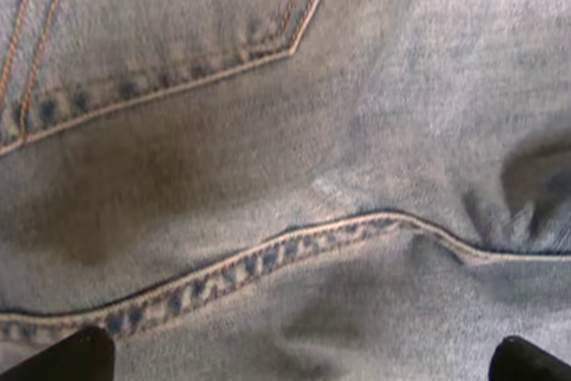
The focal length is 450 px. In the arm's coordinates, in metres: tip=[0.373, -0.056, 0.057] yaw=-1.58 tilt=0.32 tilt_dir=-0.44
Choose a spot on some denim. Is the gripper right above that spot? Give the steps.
Denim: pixel (321, 161)
Spot straight below the gripper: (279, 259)
Gap right in the picture ≈ 0.015 m
Gap up in the picture ≈ 0.034 m
Picture right, in the arm's axes = (cos(yaw), sin(yaw)) = (cos(-1.58), sin(-1.58)) = (-0.009, -1.000)
Picture up, in the arm's axes = (-sin(yaw), cos(yaw)) = (1.000, -0.009)
Move = gap right × picture right + gap up × picture up = 0.015 × (-0.009, -1.000) + 0.034 × (1.000, -0.009) = (0.034, -0.015) m
Target = tip + move = (0.373, -0.056) + (0.034, -0.015) = (0.407, -0.071) m
Distance to move = √(0.034² + (-0.015)²) = 0.037 m
Lined up (within 0.02 m)? 0.037 ≥ 0.02, so no
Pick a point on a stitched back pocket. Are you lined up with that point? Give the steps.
Stitched back pocket: pixel (31, 34)
Spot straight below the gripper: (279, 259)
Gap right in the picture ≈ -0.075 m
Gap up in the picture ≈ 0.072 m
Picture right, in the arm's axes = (cos(yaw), sin(yaw)) = (cos(-1.58), sin(-1.58)) = (-0.009, -1.000)
Picture up, in the arm's axes = (-sin(yaw), cos(yaw)) = (1.000, -0.009)
Move = gap right × picture right + gap up × picture up = -0.075 × (-0.009, -1.000) + 0.072 × (1.000, -0.009) = (0.073, 0.074) m
Target = tip + move = (0.373, -0.056) + (0.073, 0.074) = (0.446, 0.018) m
Distance to move = √(0.073² + 0.074²) = 0.104 m
Lined up (within 0.02 m)? 0.104 ≥ 0.02, so no
